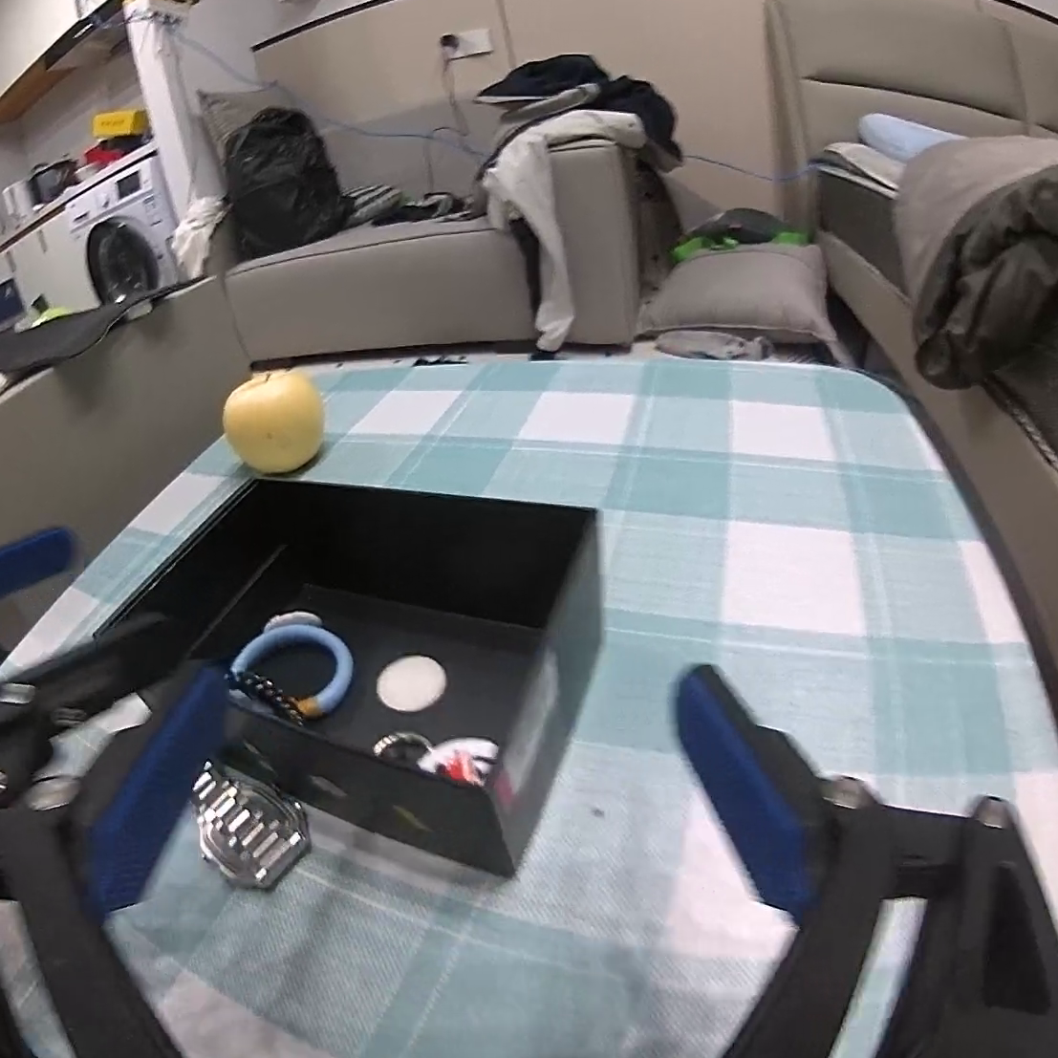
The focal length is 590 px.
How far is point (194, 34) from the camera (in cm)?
143.3
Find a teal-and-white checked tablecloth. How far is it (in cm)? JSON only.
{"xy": [771, 529], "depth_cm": 28.4}
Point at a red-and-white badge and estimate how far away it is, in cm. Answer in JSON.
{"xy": [463, 761], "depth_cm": 20.9}
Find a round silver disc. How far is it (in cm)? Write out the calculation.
Location: (410, 682)
Edge pixels: (388, 708), (435, 660)
Size in the image = sqrt((435 - 388)^2 + (708 - 660)^2) = 67 px
Actual size: about 2.9 cm
Distance = focal length * actual size / size in the image = 590 * 2.9 / 67 = 25.5 cm
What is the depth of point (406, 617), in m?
0.283
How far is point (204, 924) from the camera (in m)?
0.164
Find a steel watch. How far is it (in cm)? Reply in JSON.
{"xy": [248, 835], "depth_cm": 18.3}
